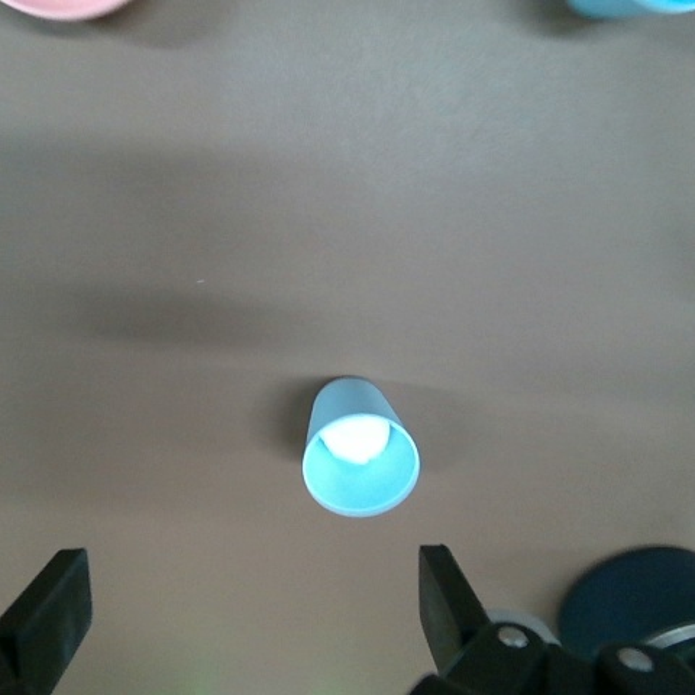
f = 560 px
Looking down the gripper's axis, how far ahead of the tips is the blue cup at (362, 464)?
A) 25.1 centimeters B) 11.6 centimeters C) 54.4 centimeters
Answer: A)
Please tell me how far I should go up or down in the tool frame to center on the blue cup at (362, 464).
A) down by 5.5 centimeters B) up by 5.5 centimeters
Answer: A)
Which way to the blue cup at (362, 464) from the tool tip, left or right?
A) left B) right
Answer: B)
